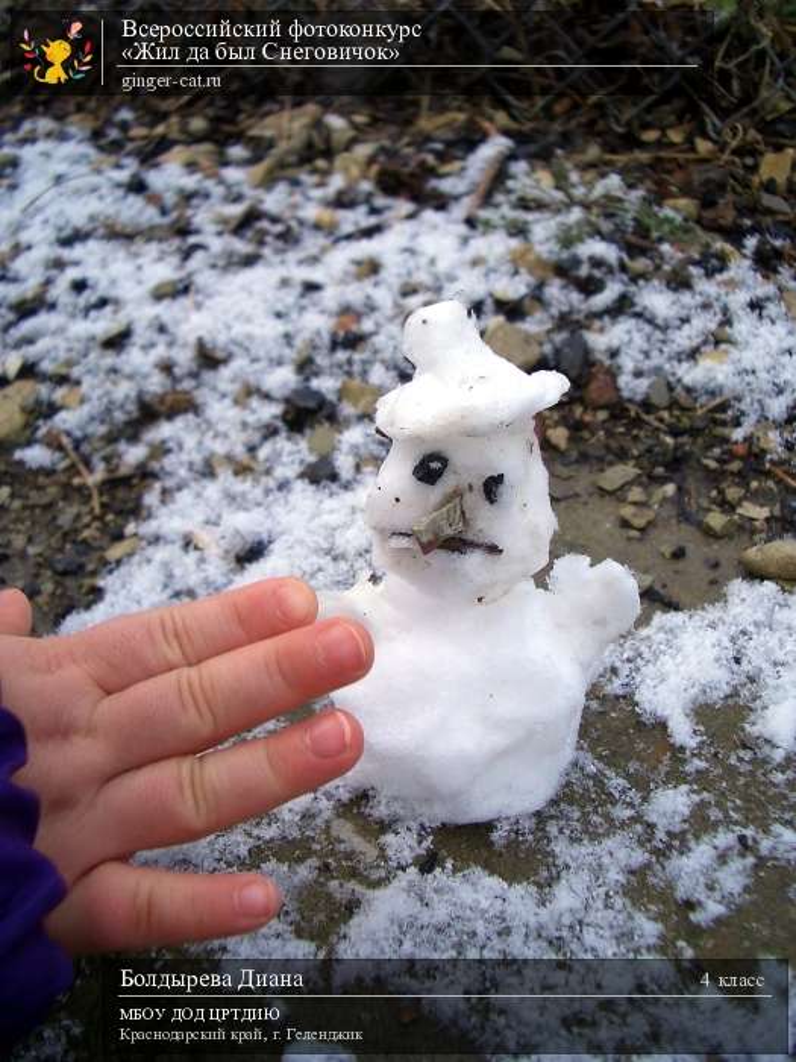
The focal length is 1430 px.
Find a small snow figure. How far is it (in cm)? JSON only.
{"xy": [470, 589], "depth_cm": 37.1}
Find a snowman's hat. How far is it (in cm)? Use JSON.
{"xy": [461, 383], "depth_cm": 34.3}
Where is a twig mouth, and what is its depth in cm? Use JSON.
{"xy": [446, 543], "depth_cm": 36.0}
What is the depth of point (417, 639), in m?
0.39
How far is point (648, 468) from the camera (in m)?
0.51
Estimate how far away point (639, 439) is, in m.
0.52
